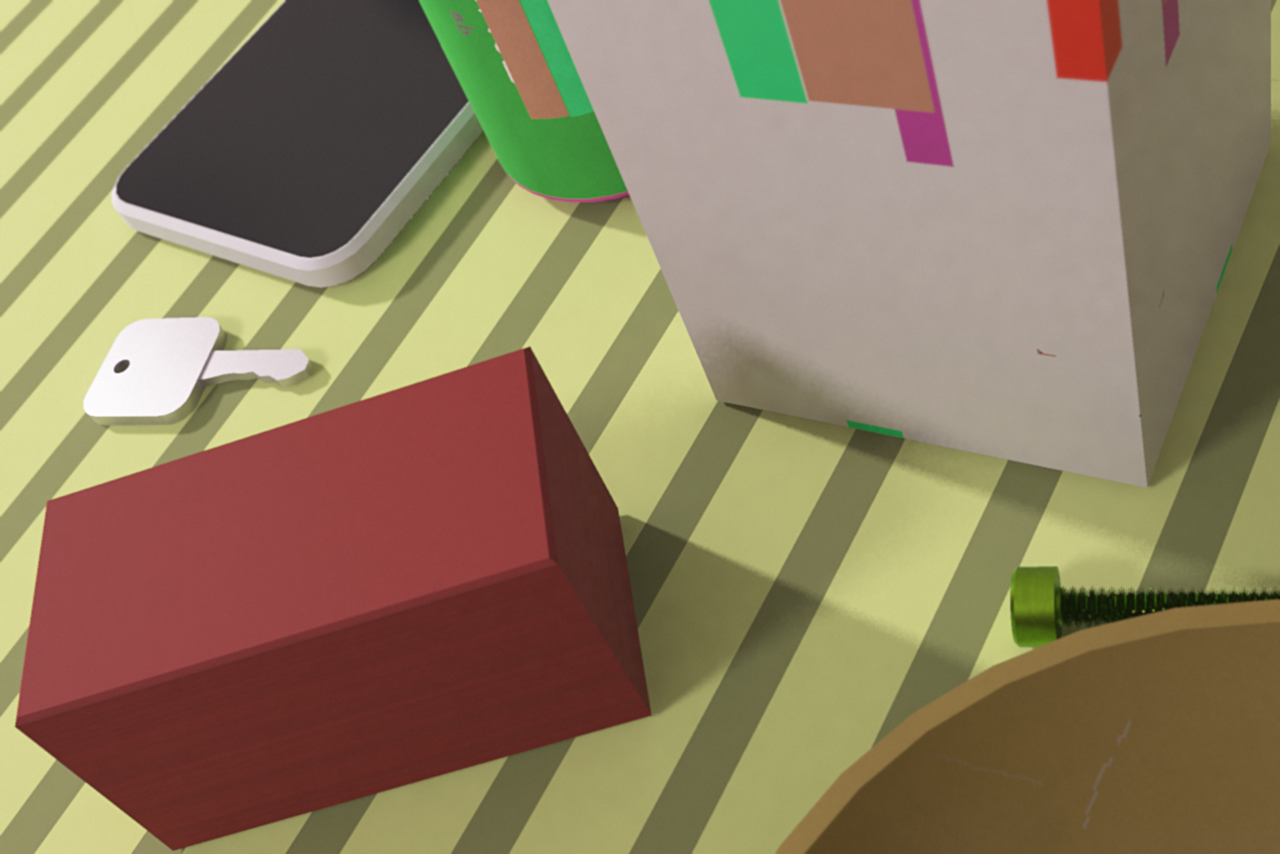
Could you check which is nearer to the camera, the point at (779, 430) or the block seen at (334, 608)?
block seen at (334, 608)
Can you tell how far the key seen at (178, 370) is from the camera in centimeters?
31.4
Quick one: depth of the bolt seen at (1062, 607) in centimeters?
21.9
How far into the scene is the point at (302, 122), counting from the camera in centimeters?
34.5
How far away does the point at (230, 118) sit from the point where this was shot in centimeters?
35.4
